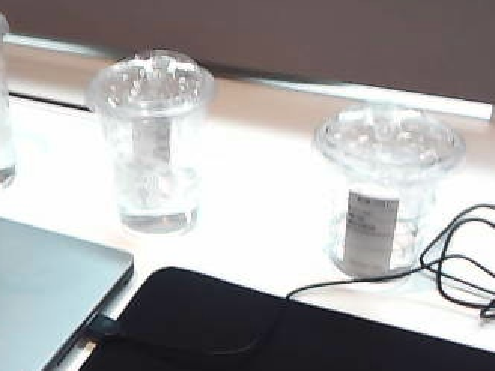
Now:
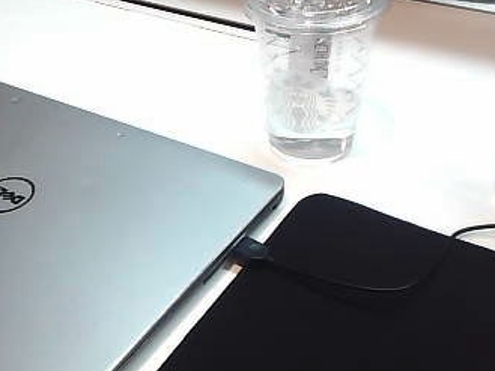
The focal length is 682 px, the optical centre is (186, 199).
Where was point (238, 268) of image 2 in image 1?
[92, 345]
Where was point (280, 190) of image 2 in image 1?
[130, 265]
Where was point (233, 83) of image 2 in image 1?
[84, 165]
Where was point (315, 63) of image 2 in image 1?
[155, 146]
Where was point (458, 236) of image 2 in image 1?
[291, 297]
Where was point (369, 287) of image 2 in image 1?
[214, 352]
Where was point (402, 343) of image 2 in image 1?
out of view
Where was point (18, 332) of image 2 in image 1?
out of view
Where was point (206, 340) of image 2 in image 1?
out of view
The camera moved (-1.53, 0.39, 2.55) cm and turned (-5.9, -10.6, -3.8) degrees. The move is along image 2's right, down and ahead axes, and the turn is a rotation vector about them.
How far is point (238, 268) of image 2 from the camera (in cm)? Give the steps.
Same point in image 1: (92, 345)
Lens distortion: small
Corrected for the turn = (92, 345) rotated by (5.9, 10.6, 3.8) degrees = (212, 270)
Disparity in x = 212 - 238 = -26 px
Pixels from centre = 212 - 186 = 26 px
Depth = (focal length * move right - pixels from centre * move ahead) / disparity = (682 * (-1.53) - 26 * 2.55) / (-26) = (-1043.46 - 66.3) / (-26) = -1109.76 / (-26) = 42.7 cm
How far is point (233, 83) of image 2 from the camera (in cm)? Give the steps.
Same point in image 1: (84, 165)
Lens distortion: small
Corrected for the turn = (84, 165) rotated by (5.9, 10.6, 3.8) degrees = (215, 92)
Disparity in x = 215 - 233 = -18 px
Pixels from centre = 215 - 186 = 29 px
Depth = (focal length * move right - pixels from centre * move ahead) / disparity = (682 * (-1.53) - 29 * 2.55) / (-18) = (-1043.46 - 73.95) / (-18) = -1117.41 / (-18) = 62.1 cm
